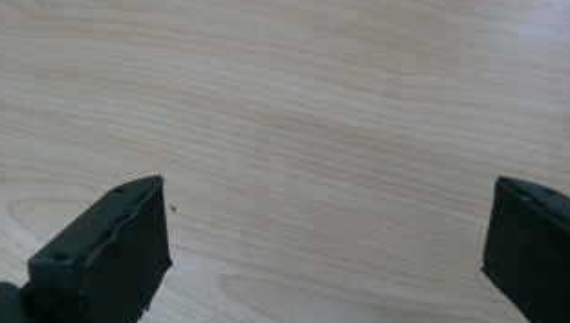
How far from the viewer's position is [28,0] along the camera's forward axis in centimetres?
24.1

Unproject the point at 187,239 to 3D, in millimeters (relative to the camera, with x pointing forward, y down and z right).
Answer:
(143, 28, -35)

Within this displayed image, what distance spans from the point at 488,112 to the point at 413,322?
0.11 metres

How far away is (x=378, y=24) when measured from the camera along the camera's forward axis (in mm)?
223

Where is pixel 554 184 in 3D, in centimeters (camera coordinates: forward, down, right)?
(15.6, 0.9, 10.7)

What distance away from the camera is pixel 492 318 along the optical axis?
124 millimetres

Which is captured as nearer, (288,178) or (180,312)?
(180,312)

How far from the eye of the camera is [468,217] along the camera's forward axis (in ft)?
0.48

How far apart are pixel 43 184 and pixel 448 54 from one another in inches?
7.79

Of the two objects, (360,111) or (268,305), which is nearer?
(268,305)

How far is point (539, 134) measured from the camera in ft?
0.56

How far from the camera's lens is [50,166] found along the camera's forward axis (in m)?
0.16

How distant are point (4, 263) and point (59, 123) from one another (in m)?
0.07

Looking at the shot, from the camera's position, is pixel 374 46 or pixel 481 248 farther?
pixel 374 46

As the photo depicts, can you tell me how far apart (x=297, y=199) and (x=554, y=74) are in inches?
5.87

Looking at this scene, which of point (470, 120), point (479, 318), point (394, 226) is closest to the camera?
point (479, 318)

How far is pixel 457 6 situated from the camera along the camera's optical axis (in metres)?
0.23

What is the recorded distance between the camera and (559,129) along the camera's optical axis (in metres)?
0.17

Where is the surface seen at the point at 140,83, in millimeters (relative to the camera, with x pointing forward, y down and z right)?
(194, -38, -70)

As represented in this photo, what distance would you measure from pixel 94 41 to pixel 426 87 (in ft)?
0.57

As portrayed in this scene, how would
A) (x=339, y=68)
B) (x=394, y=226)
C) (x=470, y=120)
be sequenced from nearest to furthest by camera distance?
(x=394, y=226) → (x=470, y=120) → (x=339, y=68)

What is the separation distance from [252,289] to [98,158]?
0.09m

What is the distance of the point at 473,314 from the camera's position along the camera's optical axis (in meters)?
0.12
